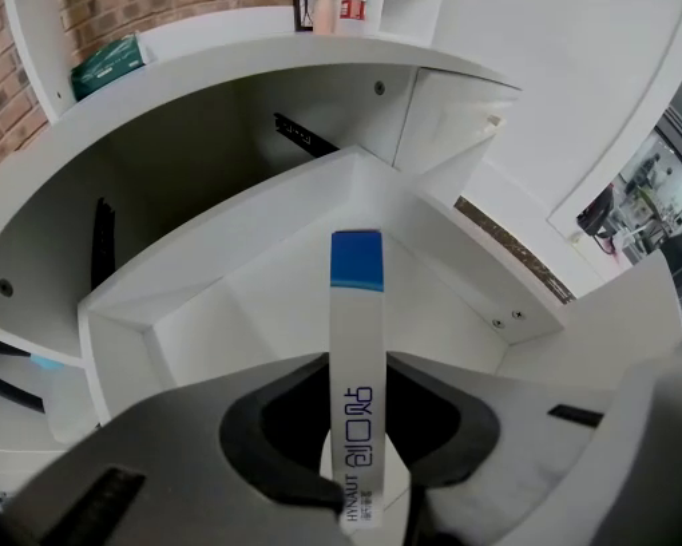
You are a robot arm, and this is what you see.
The spot at pixel (464,79) nearer to the lens than the box seen at (355,307)? Answer in JSON. Answer: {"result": false}
How far off is the spot at pixel (486,307) from whoever took this picture (cm)? Answer in JSON. Answer: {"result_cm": 19.8}
Of the spot at pixel (177,329) and the spot at pixel (245,127), which one is farther from the camera? Answer in JSON. Answer: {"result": "spot at pixel (245,127)"}
When you look at this photo, can you tell me which of the two, the spot at pixel (419,196) or the spot at pixel (333,213), is positioned farther away from the camera that took it? Answer in JSON. Answer: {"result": "spot at pixel (333,213)"}
The spot at pixel (407,184) is how far from the camera (cm)? Answer in JSON. Answer: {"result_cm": 19.1}
Can you estimate how far the spot at pixel (177,329) is from the spot at pixel (486,307) (cm)? Answer in JSON. Answer: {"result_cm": 34.2}
